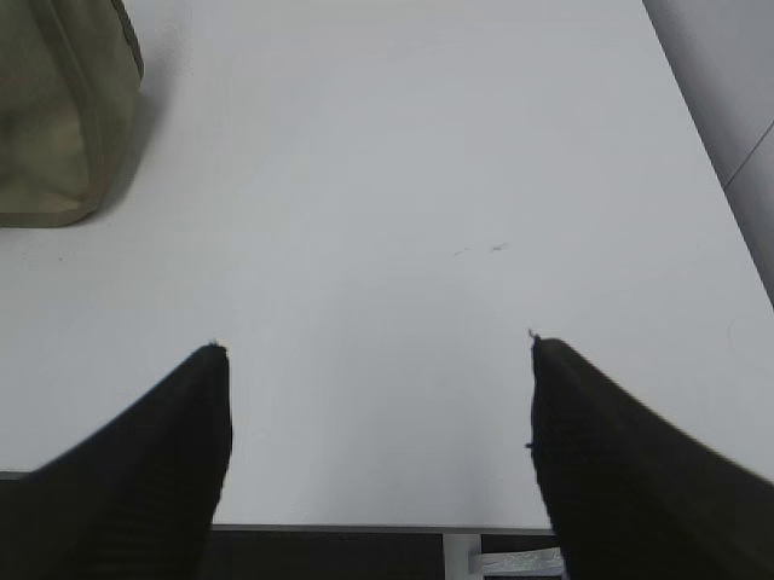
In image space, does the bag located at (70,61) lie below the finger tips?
no

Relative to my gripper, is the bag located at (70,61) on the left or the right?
left

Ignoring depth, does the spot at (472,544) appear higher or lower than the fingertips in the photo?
lower

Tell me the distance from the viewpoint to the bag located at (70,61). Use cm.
~36.1 cm

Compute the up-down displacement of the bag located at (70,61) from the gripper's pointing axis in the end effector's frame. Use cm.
up 3.8 cm

